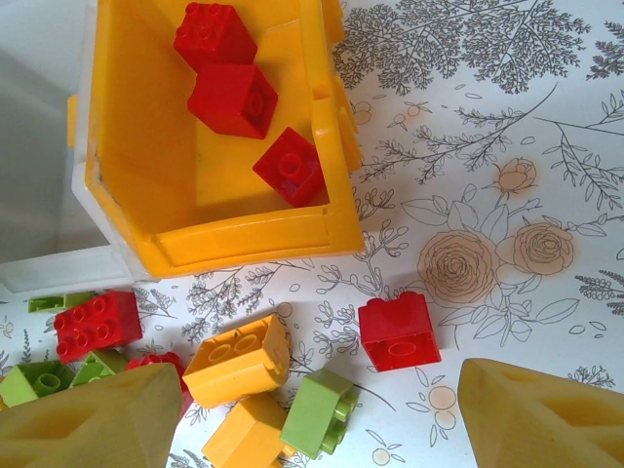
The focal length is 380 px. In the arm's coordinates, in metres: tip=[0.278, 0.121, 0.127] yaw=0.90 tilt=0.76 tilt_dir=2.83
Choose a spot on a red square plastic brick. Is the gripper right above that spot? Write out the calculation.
Red square plastic brick: at (395, 327)
Going straight down, the gripper lands at: (379, 357)
Offset right in the picture: about 0.009 m
Offset up in the picture: about 0.013 m
Picture right, in the arm's axes = (cos(yaw), sin(yaw)) = (cos(0.90), sin(0.90)) = (0.622, 0.783)
Picture up, in the arm's axes = (-sin(yaw), cos(yaw)) = (-0.783, 0.622)
Move = offset right * picture right + offset up * picture up = 0.009 * (0.622, 0.783) + 0.013 * (-0.783, 0.622) = (-0.005, 0.015) m
Target = tip + move = (0.278, 0.121) + (-0.005, 0.015) = (0.273, 0.136) m
Length of the move = sqrt((-0.005)^2 + 0.015^2) = 0.016 m
Lined up (within 0.02 m)? 0.016 < 0.02, so yes
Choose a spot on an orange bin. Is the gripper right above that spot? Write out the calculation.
Orange bin: at (176, 185)
Going straight down, the gripper lands at: (379, 357)
Offset right in the picture: about -0.115 m
Offset up in the picture: about 0.099 m
Picture right, in the arm's axes = (cos(yaw), sin(yaw)) = (cos(0.90), sin(0.90)) = (0.622, 0.783)
Picture up, in the arm's axes = (-sin(yaw), cos(yaw)) = (-0.783, 0.622)
Move = offset right * picture right + offset up * picture up = -0.115 * (0.622, 0.783) + 0.099 * (-0.783, 0.622) = (-0.149, -0.028) m
Target = tip + move = (0.278, 0.121) + (-0.149, -0.028) = (0.129, 0.093) m
Length of the move = sqrt((-0.149)^2 + (-0.028)^2) = 0.152 m
Lined up (within 0.02 m)? 0.152 >= 0.02, so no
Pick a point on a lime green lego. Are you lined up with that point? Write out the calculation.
Lime green lego: at (315, 428)
Going straight down, the gripper lands at: (379, 357)
Offset right in the picture: about -0.030 m
Offset up in the picture: about -0.030 m
Picture right, in the arm's axes = (cos(yaw), sin(yaw)) = (cos(0.90), sin(0.90)) = (0.622, 0.783)
Picture up, in the arm's axes = (-sin(yaw), cos(yaw)) = (-0.783, 0.622)
Move = offset right * picture right + offset up * picture up = -0.030 * (0.622, 0.783) + (-0.030) * (-0.783, 0.622) = (0.005, -0.042) m
Target = tip + move = (0.278, 0.121) + (0.005, -0.042) = (0.283, 0.079) m
Length of the move = sqrt(0.005^2 + (-0.042)^2) = 0.042 m
Lined up (within 0.02 m)? 0.042 >= 0.02, so no
